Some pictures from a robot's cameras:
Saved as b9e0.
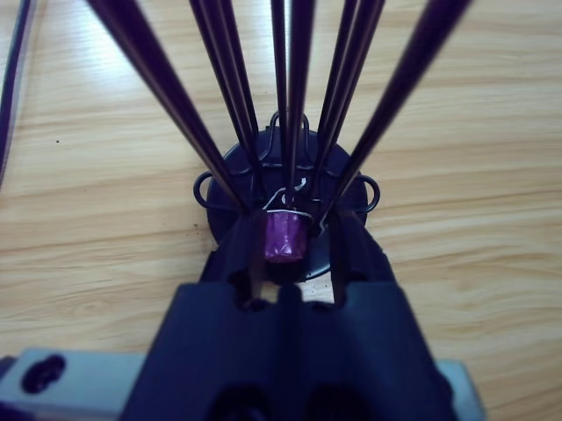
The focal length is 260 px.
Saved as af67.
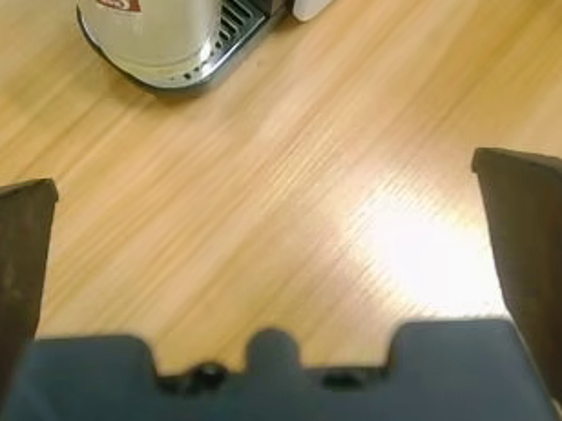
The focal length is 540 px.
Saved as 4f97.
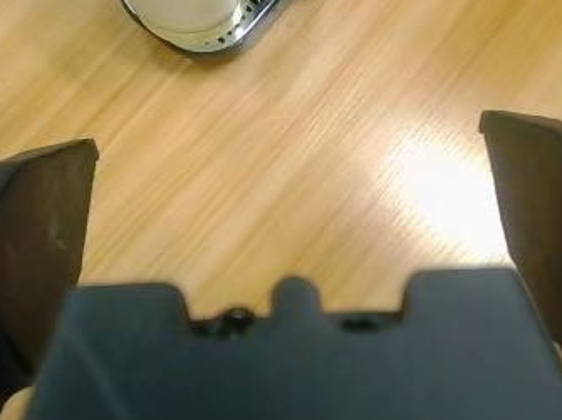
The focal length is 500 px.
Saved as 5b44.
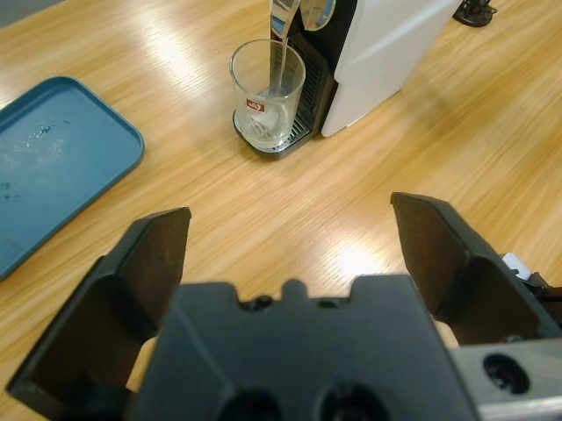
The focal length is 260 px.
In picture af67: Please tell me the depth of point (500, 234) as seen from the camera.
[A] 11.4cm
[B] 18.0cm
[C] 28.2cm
A
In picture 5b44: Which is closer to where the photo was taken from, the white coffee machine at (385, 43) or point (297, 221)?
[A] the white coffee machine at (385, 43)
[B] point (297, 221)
A
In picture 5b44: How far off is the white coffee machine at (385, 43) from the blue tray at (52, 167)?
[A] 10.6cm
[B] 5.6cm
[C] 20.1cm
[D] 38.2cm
D
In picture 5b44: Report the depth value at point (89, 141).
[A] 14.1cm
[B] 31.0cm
B
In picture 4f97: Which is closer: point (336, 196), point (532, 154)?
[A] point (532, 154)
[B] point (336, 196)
A
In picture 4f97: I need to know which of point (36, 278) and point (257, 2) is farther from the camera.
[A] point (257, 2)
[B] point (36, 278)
A
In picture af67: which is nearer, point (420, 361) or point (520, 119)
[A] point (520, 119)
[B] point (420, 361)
B
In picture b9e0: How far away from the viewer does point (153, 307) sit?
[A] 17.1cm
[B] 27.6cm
A
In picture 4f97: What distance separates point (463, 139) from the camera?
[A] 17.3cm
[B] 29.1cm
B
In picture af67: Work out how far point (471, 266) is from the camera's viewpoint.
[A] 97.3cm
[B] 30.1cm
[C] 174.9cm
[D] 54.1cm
B
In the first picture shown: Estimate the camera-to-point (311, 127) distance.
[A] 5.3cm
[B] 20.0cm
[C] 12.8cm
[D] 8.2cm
B
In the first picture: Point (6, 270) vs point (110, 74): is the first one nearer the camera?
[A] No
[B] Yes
B
